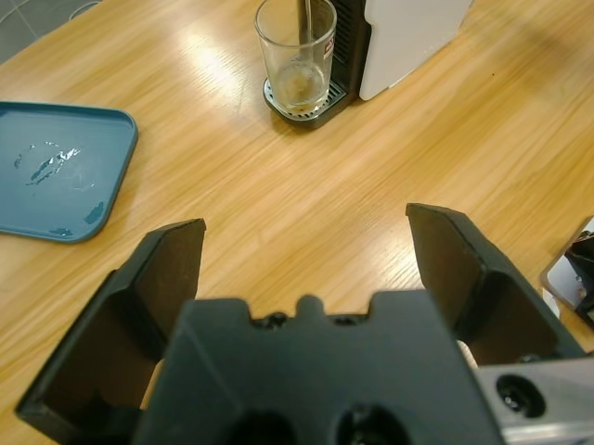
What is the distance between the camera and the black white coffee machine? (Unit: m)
approximately 0.265 m
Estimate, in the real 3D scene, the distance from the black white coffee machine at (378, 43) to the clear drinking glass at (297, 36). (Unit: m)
approximately 0.088 m
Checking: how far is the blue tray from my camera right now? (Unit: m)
approximately 0.322 m
